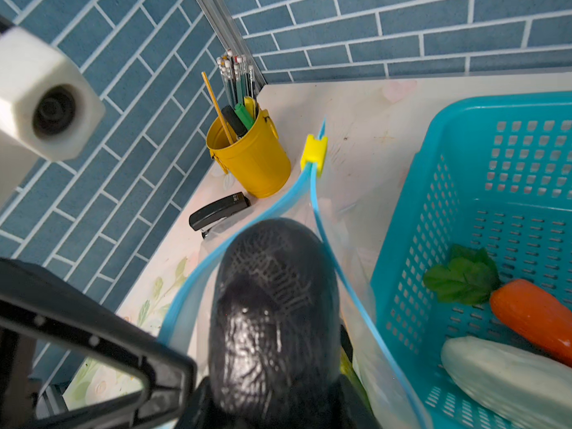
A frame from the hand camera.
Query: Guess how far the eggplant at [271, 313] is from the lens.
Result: Depth: 2.6 inches.
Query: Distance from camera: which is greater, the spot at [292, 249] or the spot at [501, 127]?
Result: It would be the spot at [501, 127].
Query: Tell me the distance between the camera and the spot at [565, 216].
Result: Somewhere near 11.5 inches.
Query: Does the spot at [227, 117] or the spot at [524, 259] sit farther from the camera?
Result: Farther: the spot at [227, 117]
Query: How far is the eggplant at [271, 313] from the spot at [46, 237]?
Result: Estimated: 21.2 inches.
